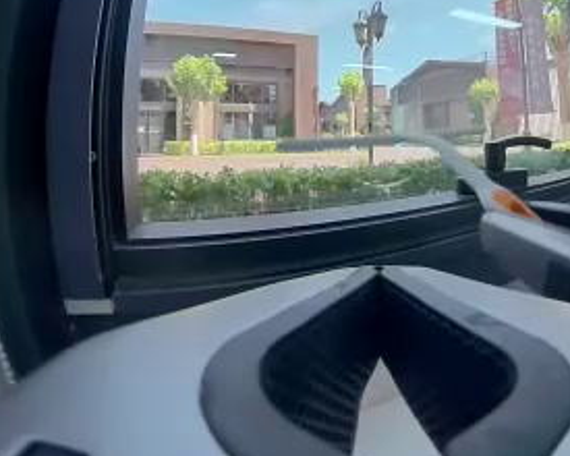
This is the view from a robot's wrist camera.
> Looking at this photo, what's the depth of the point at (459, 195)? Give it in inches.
12.2 inches
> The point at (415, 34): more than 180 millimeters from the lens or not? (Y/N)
Y
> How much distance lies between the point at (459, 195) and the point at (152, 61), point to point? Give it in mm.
337 millimeters
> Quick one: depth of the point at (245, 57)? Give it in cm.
27.7 centimeters
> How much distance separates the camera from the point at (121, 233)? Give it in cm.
23.3 centimeters
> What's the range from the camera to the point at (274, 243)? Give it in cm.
24.4 centimeters
